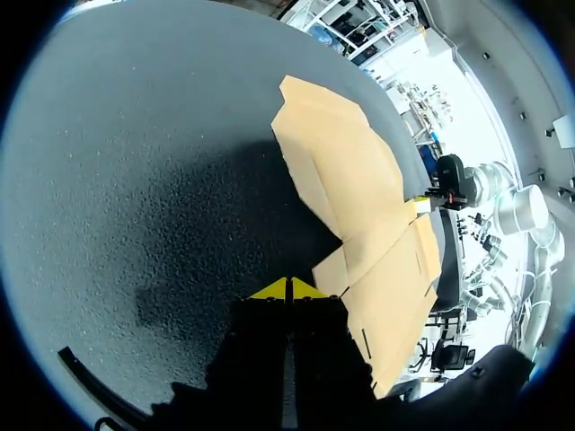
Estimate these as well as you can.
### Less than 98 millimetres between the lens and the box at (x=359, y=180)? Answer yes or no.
no

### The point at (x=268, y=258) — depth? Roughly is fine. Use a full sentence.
The range from the camera to the point at (x=268, y=258) is 107 millimetres.

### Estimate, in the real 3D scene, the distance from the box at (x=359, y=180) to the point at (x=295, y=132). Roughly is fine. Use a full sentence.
The segment joining the box at (x=359, y=180) and the point at (x=295, y=132) has a length of 90 millimetres.

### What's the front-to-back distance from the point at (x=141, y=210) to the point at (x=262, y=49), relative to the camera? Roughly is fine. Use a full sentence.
How much farther the point at (x=262, y=49) is than the point at (x=141, y=210) from the camera: 98 millimetres.

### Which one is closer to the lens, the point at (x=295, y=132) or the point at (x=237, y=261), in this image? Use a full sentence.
In this photo, of the point at (x=295, y=132) and the point at (x=237, y=261), the one closer to the camera is the point at (x=237, y=261).

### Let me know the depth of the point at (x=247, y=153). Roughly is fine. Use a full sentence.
The point at (x=247, y=153) appears at a camera distance of 118 millimetres.

